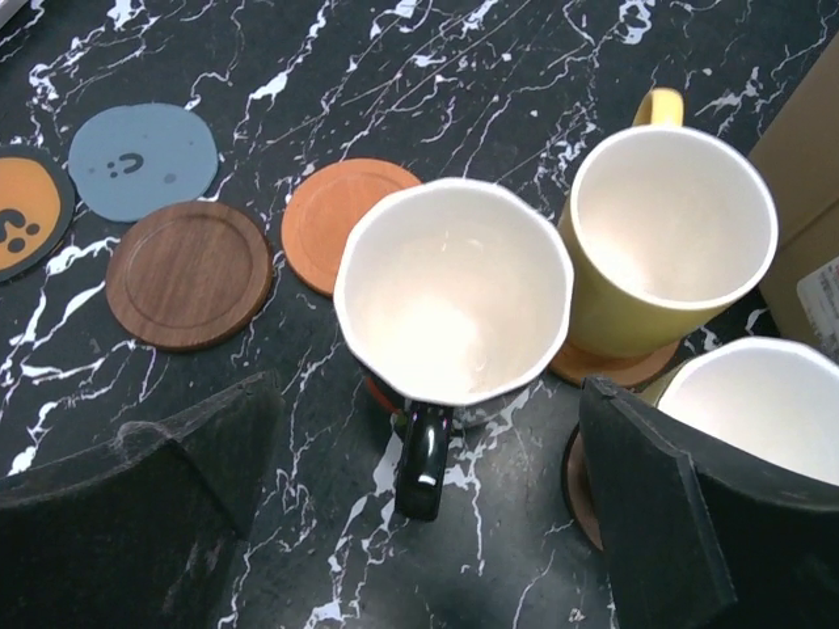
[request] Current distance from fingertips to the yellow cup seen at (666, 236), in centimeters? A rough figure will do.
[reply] 16
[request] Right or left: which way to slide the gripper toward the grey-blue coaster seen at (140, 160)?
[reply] left
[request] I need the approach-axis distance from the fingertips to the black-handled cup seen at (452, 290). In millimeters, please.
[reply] 70
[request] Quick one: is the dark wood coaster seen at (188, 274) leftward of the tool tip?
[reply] Yep
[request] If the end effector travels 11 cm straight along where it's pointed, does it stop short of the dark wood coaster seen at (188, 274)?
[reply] Yep
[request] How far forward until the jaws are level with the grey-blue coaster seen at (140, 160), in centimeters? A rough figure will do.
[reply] 21
